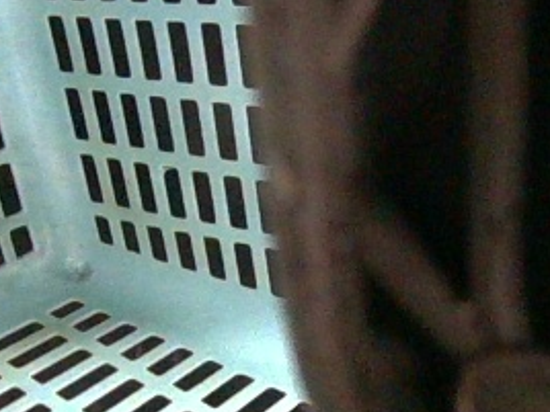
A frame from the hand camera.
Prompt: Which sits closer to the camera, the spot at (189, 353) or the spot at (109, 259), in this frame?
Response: the spot at (189, 353)

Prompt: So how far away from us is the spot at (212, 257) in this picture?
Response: 13.1 inches

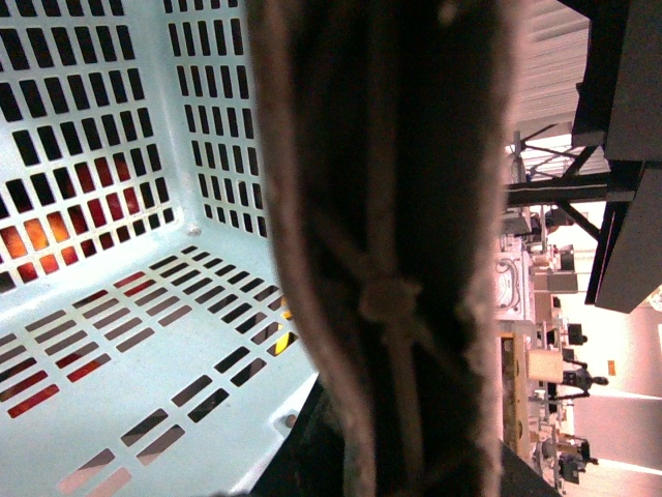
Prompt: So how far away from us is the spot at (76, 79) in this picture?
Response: 10.3 inches

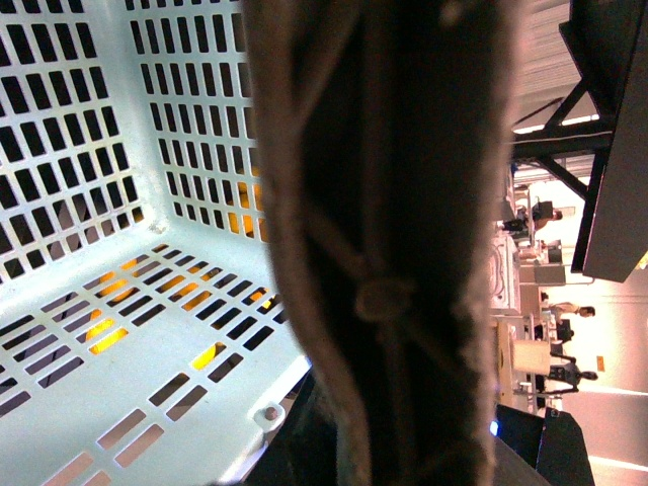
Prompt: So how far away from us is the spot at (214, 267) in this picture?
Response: 12.3 inches

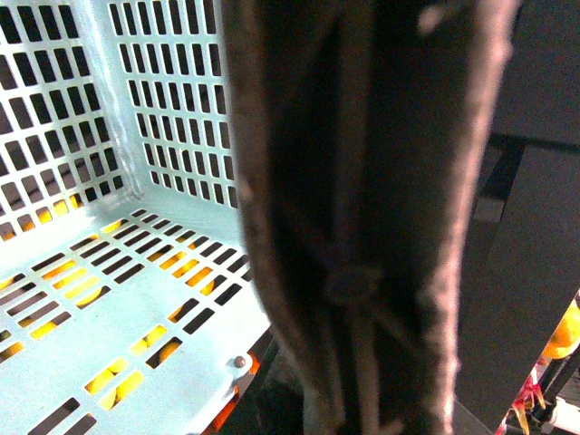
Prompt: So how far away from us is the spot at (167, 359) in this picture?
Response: 8.0 inches

